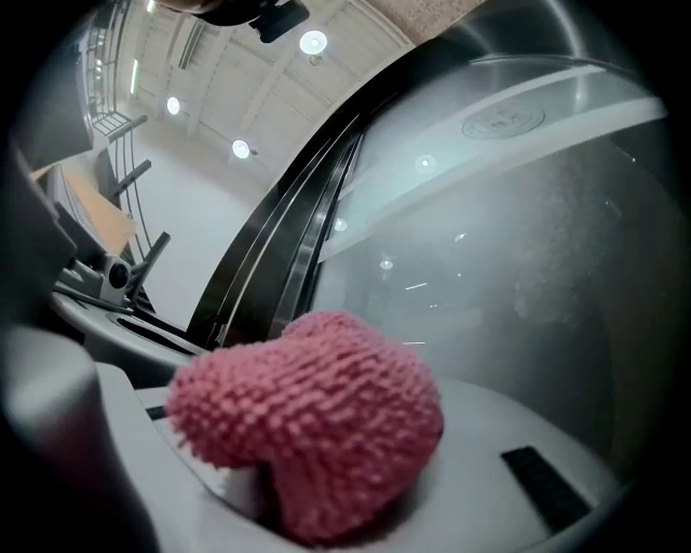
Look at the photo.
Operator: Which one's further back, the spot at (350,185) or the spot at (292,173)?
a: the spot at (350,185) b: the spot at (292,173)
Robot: b
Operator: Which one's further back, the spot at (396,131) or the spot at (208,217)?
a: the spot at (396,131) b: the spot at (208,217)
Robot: b
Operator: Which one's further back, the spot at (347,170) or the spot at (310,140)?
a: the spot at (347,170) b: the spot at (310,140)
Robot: b
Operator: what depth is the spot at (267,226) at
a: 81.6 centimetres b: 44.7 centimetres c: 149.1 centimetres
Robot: b
